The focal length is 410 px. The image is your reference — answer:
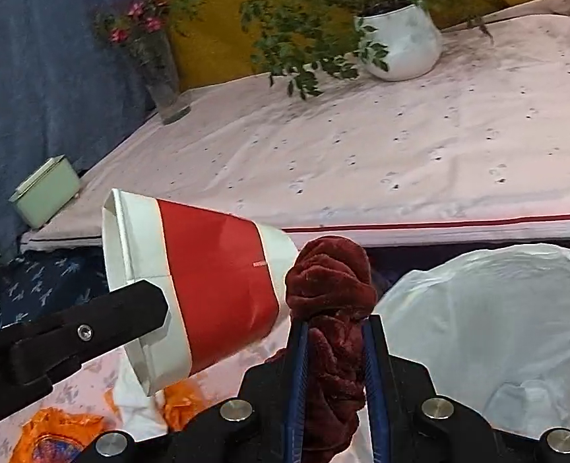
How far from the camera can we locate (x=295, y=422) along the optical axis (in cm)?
7.9

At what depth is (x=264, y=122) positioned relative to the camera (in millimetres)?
807

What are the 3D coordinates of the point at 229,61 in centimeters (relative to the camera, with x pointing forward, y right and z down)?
(120.0, -18.3, -52.8)

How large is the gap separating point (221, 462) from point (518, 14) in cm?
98.1

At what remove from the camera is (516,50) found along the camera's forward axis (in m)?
0.63

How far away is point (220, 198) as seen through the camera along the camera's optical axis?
586mm

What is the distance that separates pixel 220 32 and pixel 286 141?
2.137 ft

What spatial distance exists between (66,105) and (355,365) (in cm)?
128.3

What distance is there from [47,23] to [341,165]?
1056mm

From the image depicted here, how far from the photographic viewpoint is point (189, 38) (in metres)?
1.17

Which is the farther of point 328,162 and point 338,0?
point 338,0

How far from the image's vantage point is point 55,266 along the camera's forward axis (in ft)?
2.98

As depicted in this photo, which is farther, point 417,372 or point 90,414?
point 90,414

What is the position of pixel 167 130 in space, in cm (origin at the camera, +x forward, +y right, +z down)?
(113.2, -34.7, -29.0)

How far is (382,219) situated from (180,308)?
30.5 centimetres

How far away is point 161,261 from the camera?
0.16m

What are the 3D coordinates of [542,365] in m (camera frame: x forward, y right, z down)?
(0.374, 0.284, 0.152)

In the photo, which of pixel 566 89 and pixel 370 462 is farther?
pixel 566 89

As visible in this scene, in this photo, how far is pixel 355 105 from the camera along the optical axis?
0.70 meters

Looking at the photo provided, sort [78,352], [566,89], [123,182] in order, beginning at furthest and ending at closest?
[123,182] → [566,89] → [78,352]

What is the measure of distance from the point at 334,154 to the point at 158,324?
0.47 metres

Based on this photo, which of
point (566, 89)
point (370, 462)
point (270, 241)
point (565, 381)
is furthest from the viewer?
point (566, 89)

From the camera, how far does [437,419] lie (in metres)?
0.07
